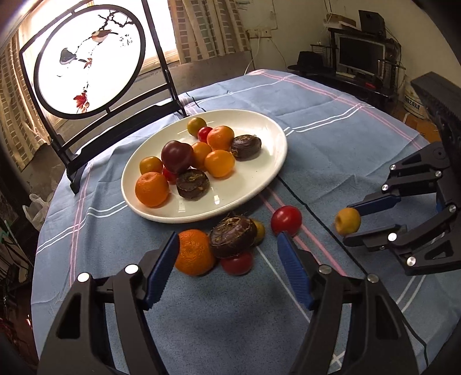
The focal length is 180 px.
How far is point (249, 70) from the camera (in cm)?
100.3
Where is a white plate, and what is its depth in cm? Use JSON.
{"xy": [252, 176], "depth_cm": 22.5}
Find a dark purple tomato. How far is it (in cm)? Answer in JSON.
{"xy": [176, 154], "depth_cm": 20.2}
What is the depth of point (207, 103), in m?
0.473
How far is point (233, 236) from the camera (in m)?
0.130
